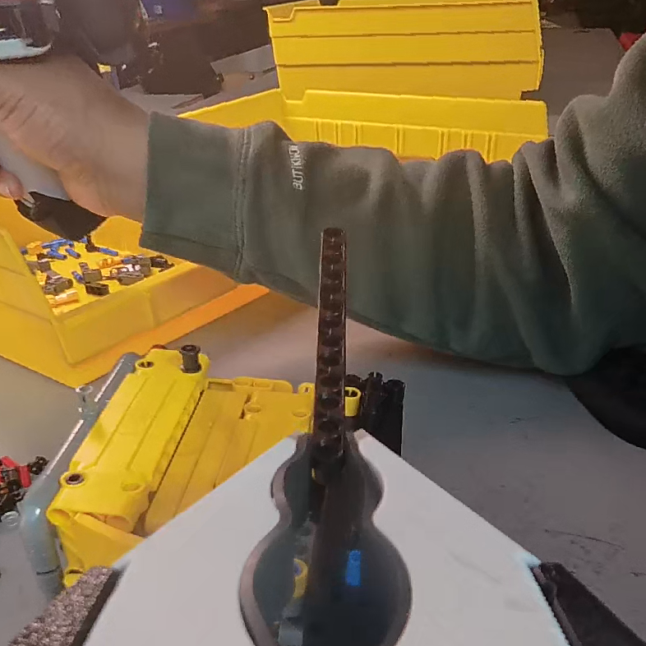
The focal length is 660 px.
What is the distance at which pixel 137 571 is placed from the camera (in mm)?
89

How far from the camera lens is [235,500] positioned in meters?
0.107

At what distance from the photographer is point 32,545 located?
17.3cm

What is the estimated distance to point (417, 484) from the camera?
0.111 m

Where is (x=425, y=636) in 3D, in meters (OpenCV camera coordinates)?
(0.013, 0.040, 0.076)

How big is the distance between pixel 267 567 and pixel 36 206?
0.371 m

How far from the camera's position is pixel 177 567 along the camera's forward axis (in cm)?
9.0

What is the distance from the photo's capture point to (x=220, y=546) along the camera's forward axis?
95mm

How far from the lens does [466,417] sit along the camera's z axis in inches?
14.73

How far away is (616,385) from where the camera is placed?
363mm

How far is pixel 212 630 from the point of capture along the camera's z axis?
0.254 feet

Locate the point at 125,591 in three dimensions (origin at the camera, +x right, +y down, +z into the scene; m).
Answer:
(-0.028, 0.037, 0.085)

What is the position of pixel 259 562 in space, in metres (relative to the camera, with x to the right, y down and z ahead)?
(-0.010, 0.036, 0.091)
